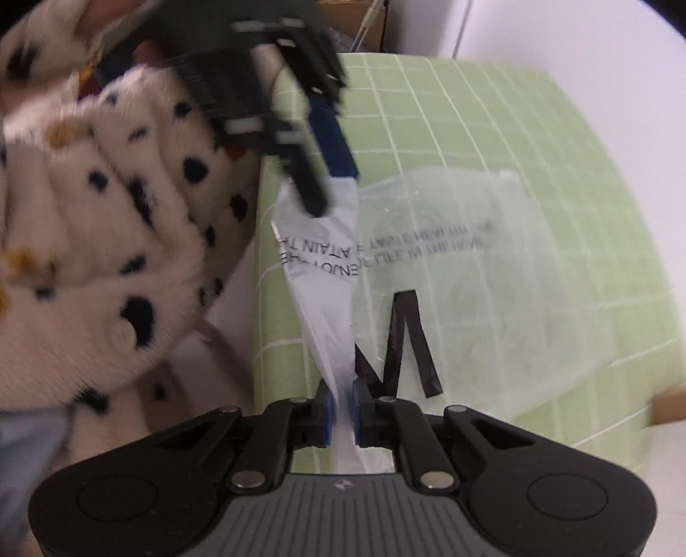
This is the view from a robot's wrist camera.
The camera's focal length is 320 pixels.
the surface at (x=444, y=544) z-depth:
38 millimetres.
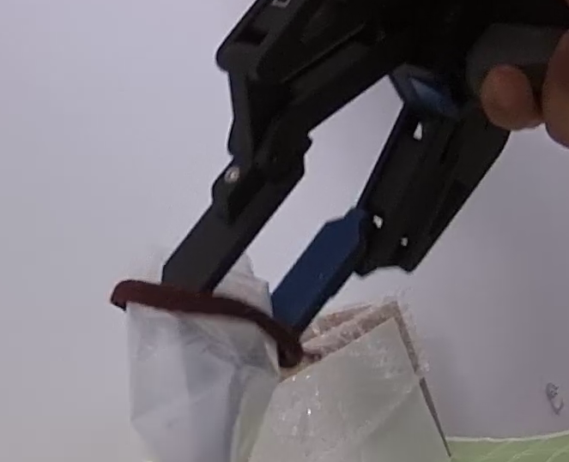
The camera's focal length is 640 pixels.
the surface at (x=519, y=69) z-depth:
220 millimetres.
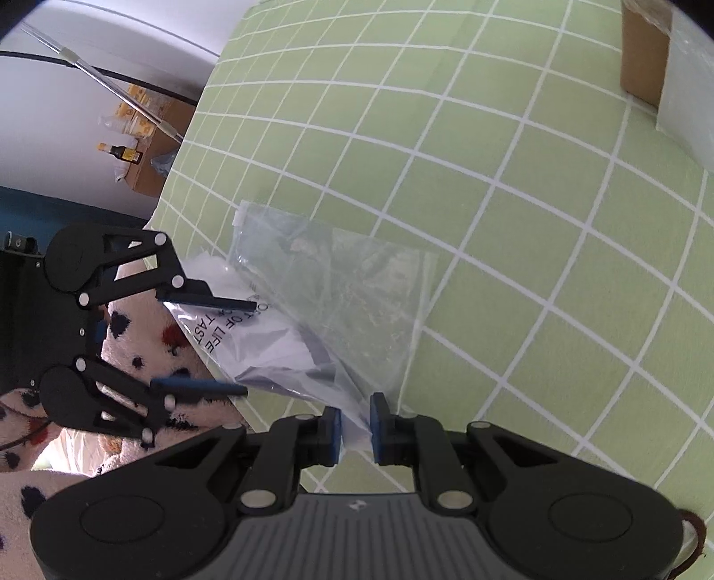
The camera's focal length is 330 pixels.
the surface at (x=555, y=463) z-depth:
63 millimetres.
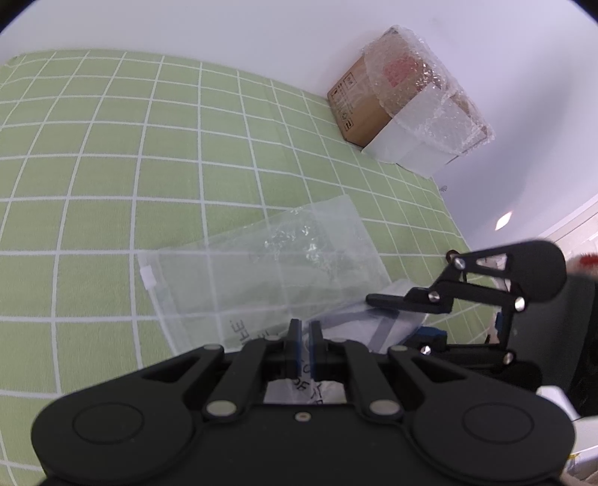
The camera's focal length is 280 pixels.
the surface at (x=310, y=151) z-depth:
287 millimetres.
